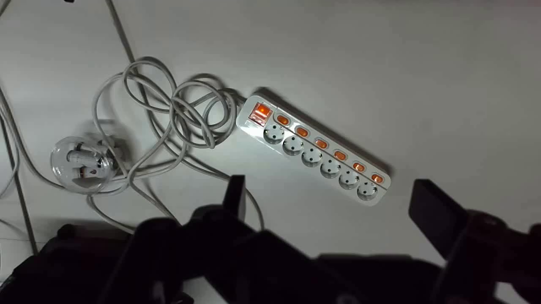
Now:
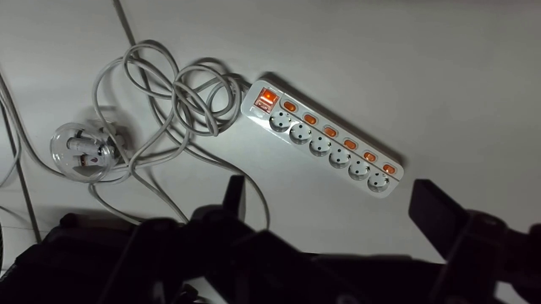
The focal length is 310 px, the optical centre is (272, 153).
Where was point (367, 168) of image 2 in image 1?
[357, 177]
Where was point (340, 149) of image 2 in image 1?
[330, 160]
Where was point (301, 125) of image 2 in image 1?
[293, 137]
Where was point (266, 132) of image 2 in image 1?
[260, 144]
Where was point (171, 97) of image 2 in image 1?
[169, 111]
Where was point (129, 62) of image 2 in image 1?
[128, 78]
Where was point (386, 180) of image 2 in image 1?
[374, 188]
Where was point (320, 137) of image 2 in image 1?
[312, 149]
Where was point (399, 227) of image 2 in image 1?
[388, 233]
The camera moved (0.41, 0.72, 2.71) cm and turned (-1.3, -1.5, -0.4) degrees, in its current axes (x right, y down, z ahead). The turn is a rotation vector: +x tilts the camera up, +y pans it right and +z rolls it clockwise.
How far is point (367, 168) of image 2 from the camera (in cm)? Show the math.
In image 1: (357, 177)
Lens distortion: small
Without the rotation = (357, 177) rotated by (1.3, 1.5, 0.4) degrees = (366, 171)
Shift in y = 171 - 168 = 3 px, too small to triangulate
Depth ≈ 56.8 cm
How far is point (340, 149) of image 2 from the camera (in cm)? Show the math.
In image 1: (330, 160)
Lens distortion: small
Without the rotation = (330, 160) rotated by (1.3, 1.5, 0.4) degrees = (338, 153)
Shift in y = 153 - 149 = 4 px, too small to triangulate
Depth ≈ 56.3 cm
